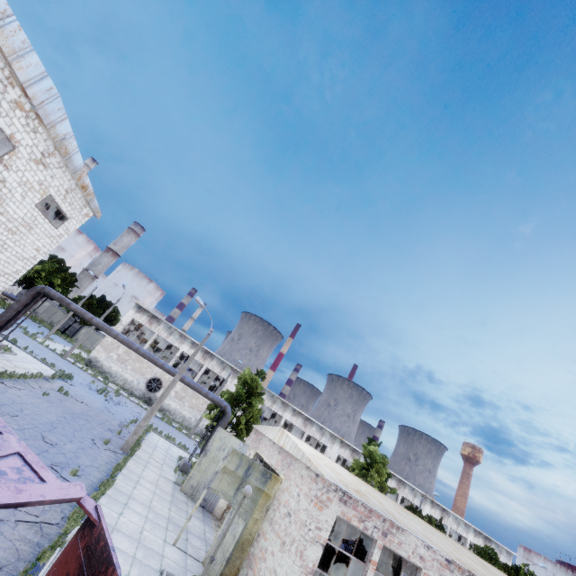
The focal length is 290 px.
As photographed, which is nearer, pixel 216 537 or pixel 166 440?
pixel 216 537

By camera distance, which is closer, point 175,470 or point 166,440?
point 175,470

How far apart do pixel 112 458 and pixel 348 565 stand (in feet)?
58.5

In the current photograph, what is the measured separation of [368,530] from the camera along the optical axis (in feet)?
32.0

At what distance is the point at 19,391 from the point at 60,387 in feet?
14.7

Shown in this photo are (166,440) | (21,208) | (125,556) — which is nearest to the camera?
(125,556)

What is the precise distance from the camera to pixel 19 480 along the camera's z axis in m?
3.81

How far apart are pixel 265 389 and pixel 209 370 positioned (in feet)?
57.1

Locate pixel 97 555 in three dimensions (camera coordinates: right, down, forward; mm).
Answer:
(-2433, 3423, 3682)

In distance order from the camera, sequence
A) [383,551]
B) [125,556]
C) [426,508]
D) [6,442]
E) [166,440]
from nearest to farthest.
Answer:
[6,442] < [125,556] < [383,551] < [166,440] < [426,508]

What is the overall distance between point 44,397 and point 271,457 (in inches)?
575

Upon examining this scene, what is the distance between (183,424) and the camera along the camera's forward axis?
3822cm

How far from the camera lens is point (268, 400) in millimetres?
42469

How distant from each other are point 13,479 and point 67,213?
65.1 ft

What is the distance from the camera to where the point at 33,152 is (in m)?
14.2

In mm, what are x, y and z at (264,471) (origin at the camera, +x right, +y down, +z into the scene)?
(-1042, 8004, 12586)

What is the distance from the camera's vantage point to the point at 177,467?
19.6 meters

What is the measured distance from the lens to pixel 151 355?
72.5 feet

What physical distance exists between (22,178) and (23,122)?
2.91 m

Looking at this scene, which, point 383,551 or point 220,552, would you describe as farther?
point 383,551

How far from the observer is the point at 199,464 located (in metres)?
17.2

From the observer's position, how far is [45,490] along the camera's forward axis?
3.86 m

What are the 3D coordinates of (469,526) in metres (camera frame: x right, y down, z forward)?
(29.22, 38.36, 46.41)
